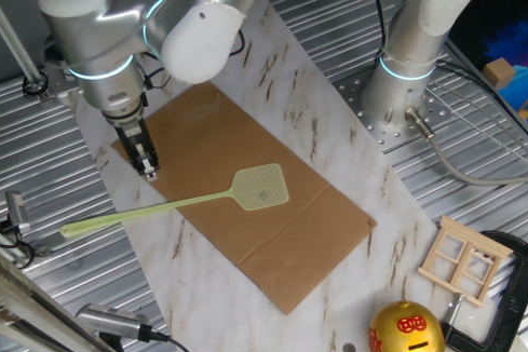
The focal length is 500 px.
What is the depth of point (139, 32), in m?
0.695
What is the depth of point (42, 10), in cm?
65.8
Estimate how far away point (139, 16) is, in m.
0.679
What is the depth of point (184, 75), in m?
0.680
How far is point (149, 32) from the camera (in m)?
0.681
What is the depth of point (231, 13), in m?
0.649
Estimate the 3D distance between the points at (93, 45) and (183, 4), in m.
0.149
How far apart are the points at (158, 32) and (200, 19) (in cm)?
6.5
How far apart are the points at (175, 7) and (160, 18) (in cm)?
2.7
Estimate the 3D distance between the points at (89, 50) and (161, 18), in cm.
12.1
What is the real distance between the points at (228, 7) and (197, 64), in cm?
8.6
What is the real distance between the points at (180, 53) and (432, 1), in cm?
48.5
